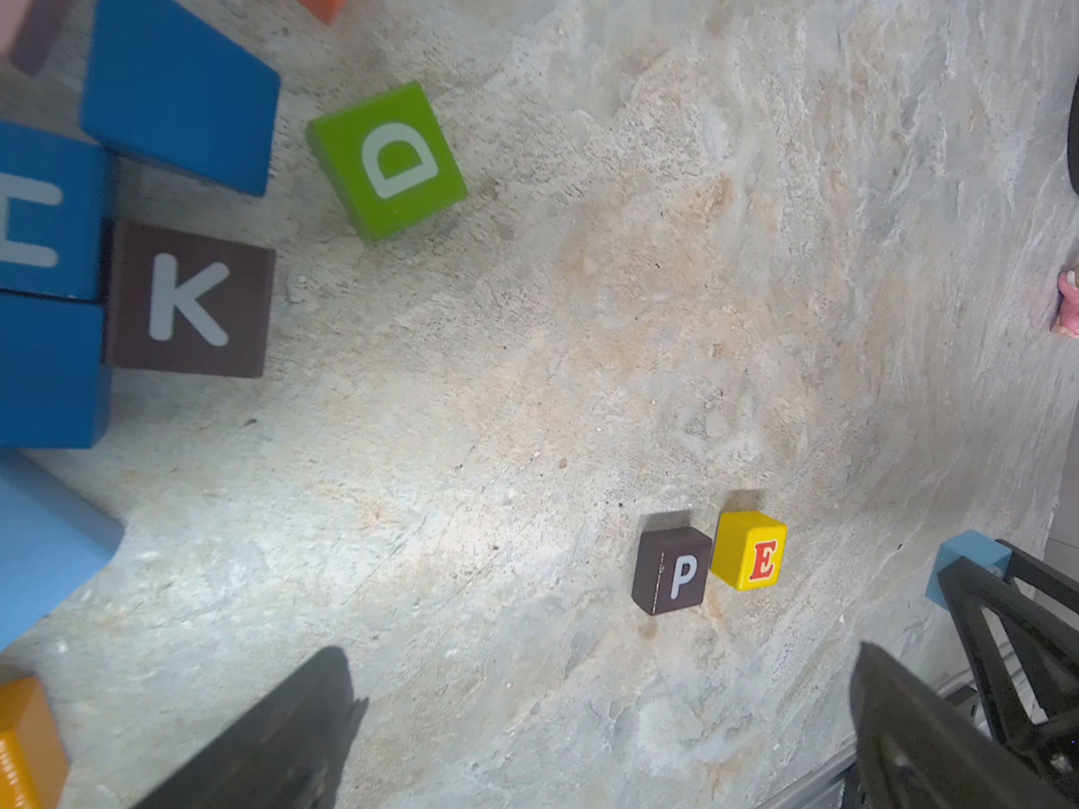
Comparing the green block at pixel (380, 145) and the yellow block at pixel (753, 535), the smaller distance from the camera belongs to the green block.
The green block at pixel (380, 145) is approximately 3.0 cm in width.
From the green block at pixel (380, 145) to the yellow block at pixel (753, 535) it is 20.6 cm.
